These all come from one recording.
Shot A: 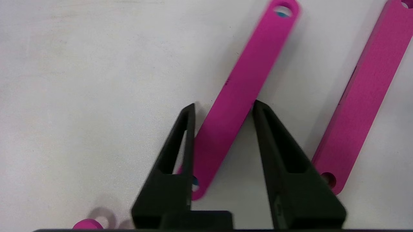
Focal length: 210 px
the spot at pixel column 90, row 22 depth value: 144 mm
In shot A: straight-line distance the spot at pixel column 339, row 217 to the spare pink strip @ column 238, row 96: 72 mm
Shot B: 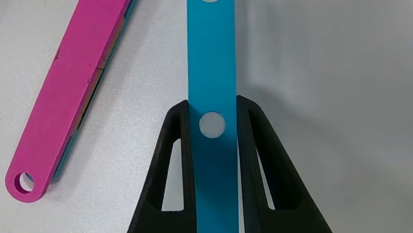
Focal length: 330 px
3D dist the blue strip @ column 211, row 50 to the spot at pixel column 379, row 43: 74 mm
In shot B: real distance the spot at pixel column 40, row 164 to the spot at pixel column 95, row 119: 31 mm
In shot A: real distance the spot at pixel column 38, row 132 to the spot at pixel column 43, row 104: 19 mm
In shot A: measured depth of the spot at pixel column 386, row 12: 119 mm
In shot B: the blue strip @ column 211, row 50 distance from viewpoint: 126 mm
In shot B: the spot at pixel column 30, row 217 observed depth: 153 mm
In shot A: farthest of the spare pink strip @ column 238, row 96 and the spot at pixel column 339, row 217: The spare pink strip @ column 238, row 96
